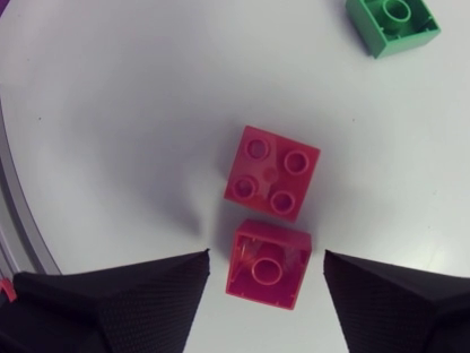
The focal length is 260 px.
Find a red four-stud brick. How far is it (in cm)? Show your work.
Pixel: (271, 171)
Opposite edges: (233, 160), (307, 186)
Span in pixels = sqrt((307 - 233)^2 + (186 - 160)^2) = 78 px
Real span ≈ 3.1 cm
Distance = focal length * real span / span in pixels = 260 * 3.1 / 78 = 10.3 cm
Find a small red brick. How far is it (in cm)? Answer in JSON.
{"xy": [270, 263], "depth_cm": 11.0}
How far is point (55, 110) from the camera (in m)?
0.133
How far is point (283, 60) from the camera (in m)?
0.111
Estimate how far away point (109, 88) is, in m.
0.125
